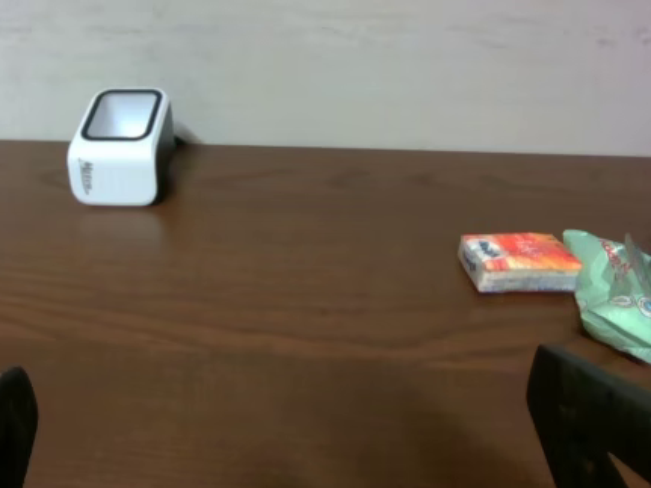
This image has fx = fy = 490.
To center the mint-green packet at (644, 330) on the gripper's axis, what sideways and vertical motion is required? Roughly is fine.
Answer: 23 cm right; 12 cm down
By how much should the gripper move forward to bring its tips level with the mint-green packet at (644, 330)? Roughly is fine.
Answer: 18 cm
